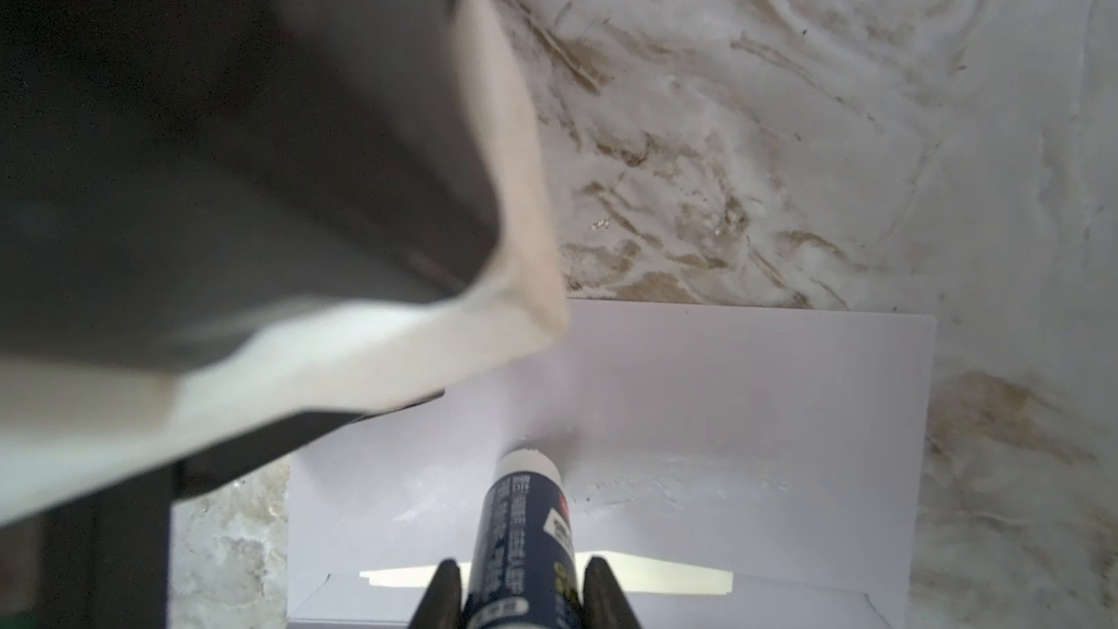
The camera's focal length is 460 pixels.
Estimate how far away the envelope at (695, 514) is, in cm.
16.2
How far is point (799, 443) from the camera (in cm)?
15.9
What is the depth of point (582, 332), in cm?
15.5
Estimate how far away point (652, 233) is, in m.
0.154
